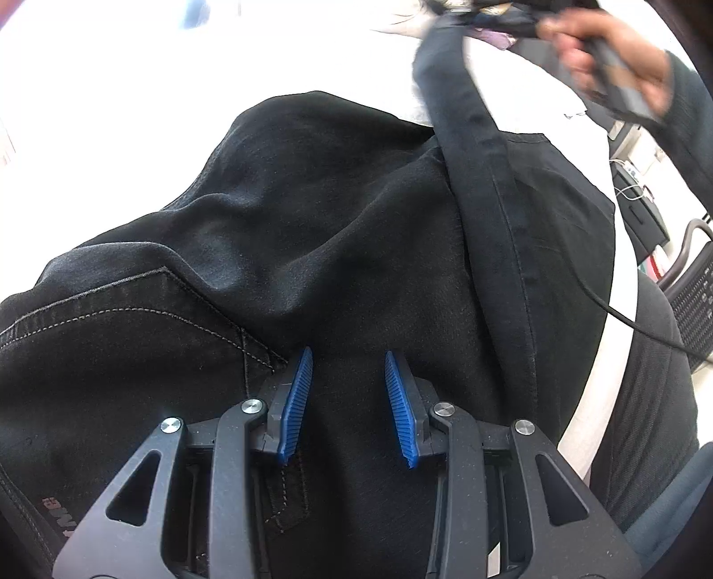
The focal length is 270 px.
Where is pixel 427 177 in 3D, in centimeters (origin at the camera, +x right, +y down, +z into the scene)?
(4.2, -6.3, 13.9)

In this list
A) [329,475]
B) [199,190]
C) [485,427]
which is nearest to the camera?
[485,427]

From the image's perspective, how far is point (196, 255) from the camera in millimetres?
117

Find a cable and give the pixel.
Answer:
(622, 317)

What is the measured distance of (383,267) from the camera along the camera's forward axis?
128mm

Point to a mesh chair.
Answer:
[695,289]

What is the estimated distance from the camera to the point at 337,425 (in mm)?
108

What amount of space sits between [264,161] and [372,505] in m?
0.182

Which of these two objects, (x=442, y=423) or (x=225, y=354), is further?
(x=225, y=354)

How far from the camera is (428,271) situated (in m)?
0.130

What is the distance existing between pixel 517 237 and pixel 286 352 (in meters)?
0.131

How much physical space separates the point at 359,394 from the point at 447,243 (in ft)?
0.283

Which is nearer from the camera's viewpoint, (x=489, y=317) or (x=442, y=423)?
(x=442, y=423)

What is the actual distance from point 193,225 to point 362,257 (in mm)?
89

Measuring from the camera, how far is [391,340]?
0.397 feet

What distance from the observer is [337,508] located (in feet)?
0.305

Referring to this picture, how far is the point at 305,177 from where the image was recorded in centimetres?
14.1

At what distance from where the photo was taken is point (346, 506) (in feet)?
0.307

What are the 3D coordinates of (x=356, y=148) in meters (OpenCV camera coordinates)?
(0.003, -0.088, 0.155)
